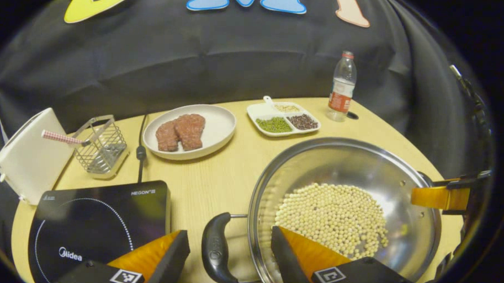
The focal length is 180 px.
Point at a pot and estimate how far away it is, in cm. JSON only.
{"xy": [328, 160], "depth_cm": 23.1}
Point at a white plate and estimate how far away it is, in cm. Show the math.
Position in the image: (219, 119)
Endpoints: (143, 142), (236, 122)
Size in the image = √((236 - 143)² + (142 - 122)²) = 95 px
Physical size ≈ 20.9 cm
Depth = focal length · physical size / size in the image = 180 · 20.9 / 95 = 39.6 cm
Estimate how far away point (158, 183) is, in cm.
22.0
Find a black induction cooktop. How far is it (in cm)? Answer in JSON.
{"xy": [95, 222], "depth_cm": 16.1}
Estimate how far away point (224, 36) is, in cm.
37.9
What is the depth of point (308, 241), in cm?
11.1
